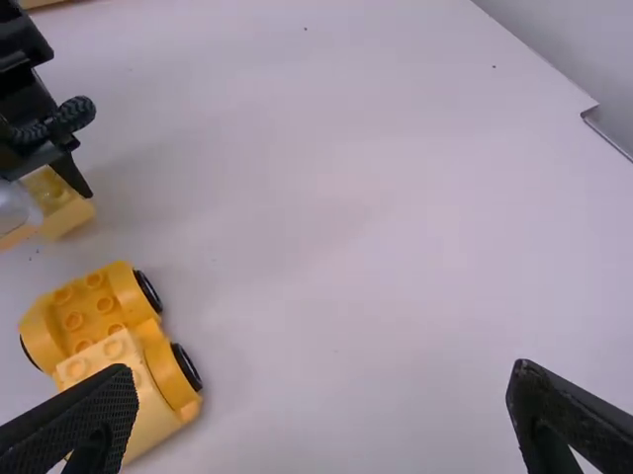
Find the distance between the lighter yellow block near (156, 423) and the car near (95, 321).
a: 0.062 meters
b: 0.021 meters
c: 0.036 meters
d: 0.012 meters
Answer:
a: 0.062 meters
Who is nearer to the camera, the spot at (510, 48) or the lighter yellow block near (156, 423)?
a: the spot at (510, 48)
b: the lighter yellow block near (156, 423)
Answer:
b: the lighter yellow block near (156, 423)
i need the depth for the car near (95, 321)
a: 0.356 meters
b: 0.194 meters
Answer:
b: 0.194 meters
